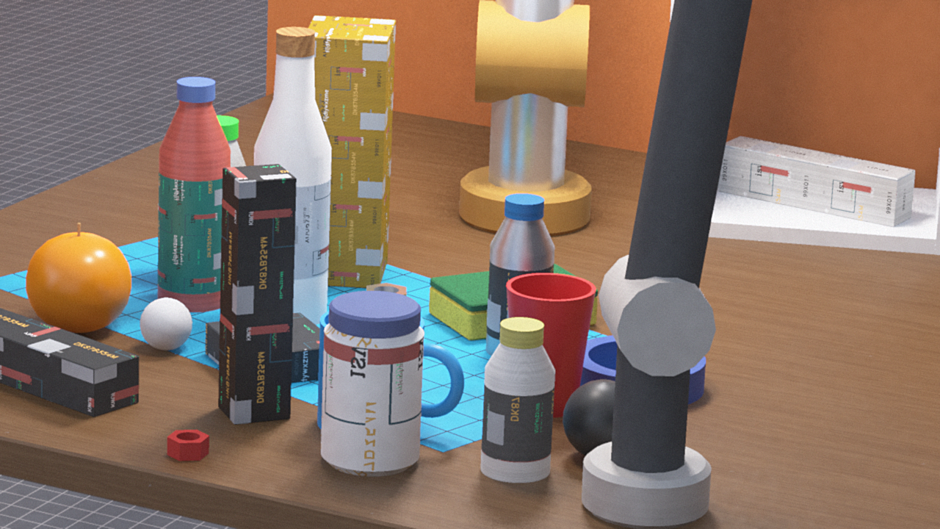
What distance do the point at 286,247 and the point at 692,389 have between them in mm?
331

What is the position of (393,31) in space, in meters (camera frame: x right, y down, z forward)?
(-0.062, -0.189, 2.706)

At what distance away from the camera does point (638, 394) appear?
2234 mm

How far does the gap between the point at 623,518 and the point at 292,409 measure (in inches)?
12.28

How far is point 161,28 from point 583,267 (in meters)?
3.56

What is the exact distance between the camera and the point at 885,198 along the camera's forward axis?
2.89 metres

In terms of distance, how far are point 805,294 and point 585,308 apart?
38.1 cm

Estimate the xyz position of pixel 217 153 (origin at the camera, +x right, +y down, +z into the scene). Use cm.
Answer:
(-19.8, -8.6, 261.2)

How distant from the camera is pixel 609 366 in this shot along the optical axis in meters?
2.55

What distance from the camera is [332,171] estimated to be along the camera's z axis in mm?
2690

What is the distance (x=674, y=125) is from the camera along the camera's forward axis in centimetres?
218.1

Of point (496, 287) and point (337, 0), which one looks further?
point (337, 0)

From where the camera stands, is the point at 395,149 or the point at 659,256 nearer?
the point at 659,256

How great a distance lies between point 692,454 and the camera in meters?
2.29

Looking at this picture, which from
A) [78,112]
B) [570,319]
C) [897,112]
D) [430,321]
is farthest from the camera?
[78,112]

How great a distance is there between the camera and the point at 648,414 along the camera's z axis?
7.336 feet

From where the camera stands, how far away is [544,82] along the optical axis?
2.85 m
